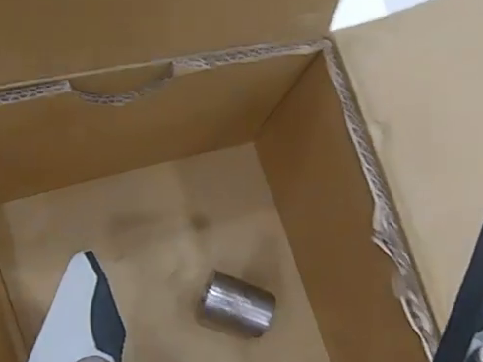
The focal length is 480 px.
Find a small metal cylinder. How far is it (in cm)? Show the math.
Location: (237, 305)
Opposite edges: (201, 294), (273, 321)
Apparent size = sqrt((273 - 201)**2 + (321 - 294)**2) = 77 px
Real size ~ 5.7 cm
Depth = focal length * real size / apparent size = 480 * 5.7 / 77 = 35.5 cm
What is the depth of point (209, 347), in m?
0.365
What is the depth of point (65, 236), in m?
0.343
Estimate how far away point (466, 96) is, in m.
0.269
